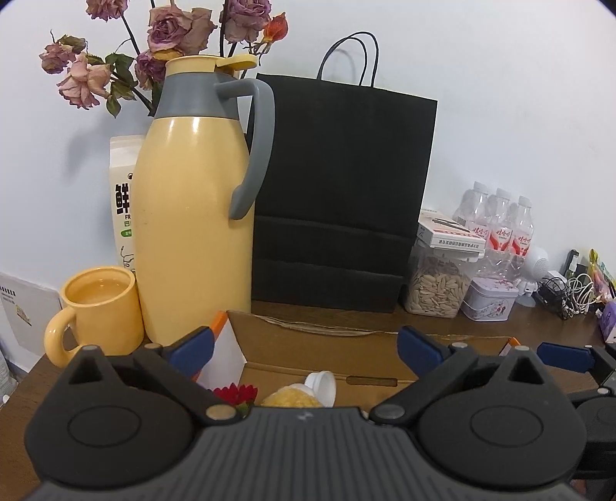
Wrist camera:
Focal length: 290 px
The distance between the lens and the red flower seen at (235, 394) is 18.5cm.
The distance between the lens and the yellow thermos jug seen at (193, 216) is 24.2cm.
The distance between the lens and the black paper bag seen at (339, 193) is 38.7cm.
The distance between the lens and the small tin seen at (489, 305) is 42.2cm.
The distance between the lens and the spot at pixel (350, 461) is 4.5cm.
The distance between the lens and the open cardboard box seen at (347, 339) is 27.5cm.
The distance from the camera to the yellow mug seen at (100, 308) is 23.4cm.
